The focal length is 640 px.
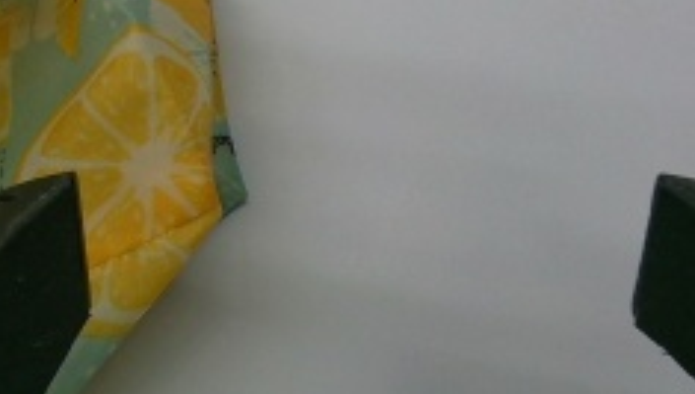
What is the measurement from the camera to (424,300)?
5.70 inches

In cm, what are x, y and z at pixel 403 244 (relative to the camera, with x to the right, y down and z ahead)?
(1.3, 1.1, 15.1)

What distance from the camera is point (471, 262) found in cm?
15.1

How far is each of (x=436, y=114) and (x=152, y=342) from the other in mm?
91

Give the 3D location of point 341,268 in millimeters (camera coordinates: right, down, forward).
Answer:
(-2, 16, 147)

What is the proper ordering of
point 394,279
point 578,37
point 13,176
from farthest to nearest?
point 578,37
point 394,279
point 13,176

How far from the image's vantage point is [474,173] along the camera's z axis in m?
0.163

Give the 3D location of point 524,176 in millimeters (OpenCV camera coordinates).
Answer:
(44, -5, 164)

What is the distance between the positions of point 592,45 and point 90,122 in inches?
5.65

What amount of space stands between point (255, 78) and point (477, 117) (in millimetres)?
60

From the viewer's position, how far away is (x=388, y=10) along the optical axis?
0.621 feet

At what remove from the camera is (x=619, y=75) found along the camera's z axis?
0.183 meters

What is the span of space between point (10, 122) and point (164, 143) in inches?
1.34

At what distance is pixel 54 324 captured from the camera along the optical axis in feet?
0.253

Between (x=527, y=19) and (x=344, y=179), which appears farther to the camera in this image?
(x=527, y=19)

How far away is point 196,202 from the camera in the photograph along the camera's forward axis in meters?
0.113

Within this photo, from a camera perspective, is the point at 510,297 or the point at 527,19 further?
the point at 527,19

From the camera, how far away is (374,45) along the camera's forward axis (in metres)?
0.182

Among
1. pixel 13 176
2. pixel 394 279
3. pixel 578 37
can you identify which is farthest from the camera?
pixel 578 37

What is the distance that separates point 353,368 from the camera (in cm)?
13.6

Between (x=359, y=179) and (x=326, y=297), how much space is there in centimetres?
3.2

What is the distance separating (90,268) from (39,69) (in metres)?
0.042
